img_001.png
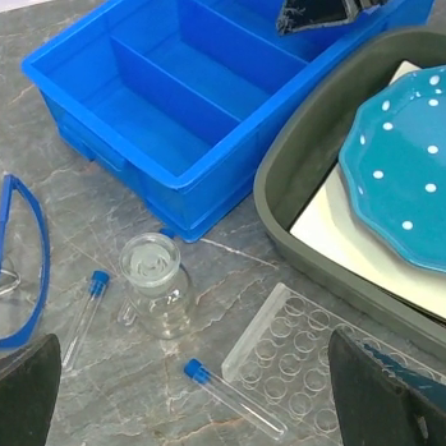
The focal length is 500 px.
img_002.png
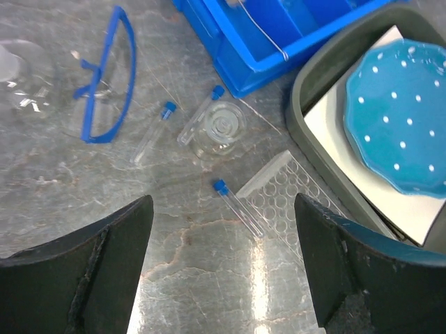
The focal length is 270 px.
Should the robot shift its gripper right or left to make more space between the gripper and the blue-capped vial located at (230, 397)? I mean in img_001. left
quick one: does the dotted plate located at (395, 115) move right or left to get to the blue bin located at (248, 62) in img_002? left
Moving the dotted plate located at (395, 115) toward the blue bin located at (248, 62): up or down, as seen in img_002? up
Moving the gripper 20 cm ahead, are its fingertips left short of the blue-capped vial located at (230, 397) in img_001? no
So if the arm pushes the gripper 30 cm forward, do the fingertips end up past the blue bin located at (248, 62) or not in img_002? yes
